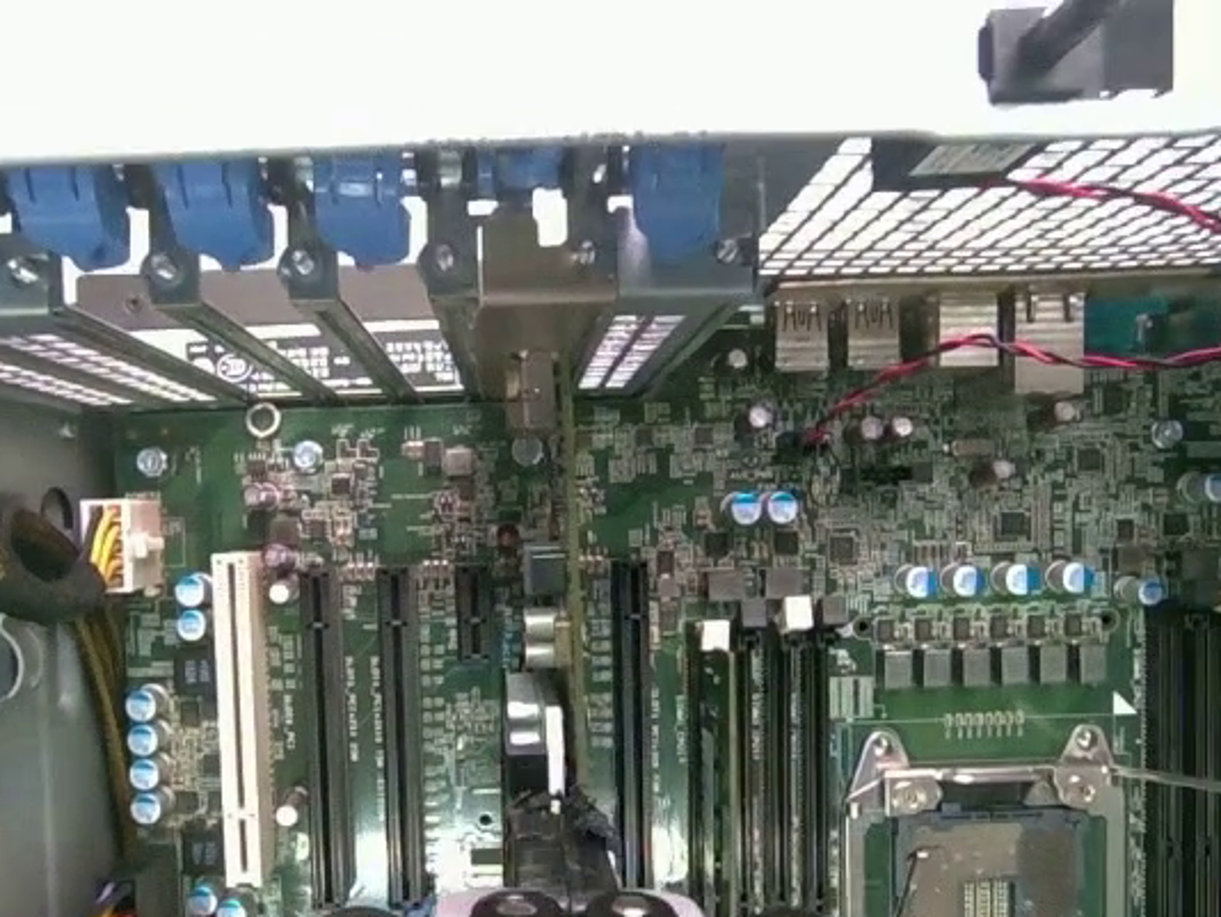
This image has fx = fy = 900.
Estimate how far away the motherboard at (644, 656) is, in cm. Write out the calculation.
Real size ≈ 27.5 cm
Edges: (131, 622), (1148, 691)
Size in the image = √((1148 − 131)² + (691 − 622)²) = 1019 px
Depth = focal length × real size / size in the image = 900 × 27.5 / 1019 = 24.3 cm
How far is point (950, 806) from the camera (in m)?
0.240
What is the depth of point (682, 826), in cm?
24.3
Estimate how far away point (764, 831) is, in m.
0.242
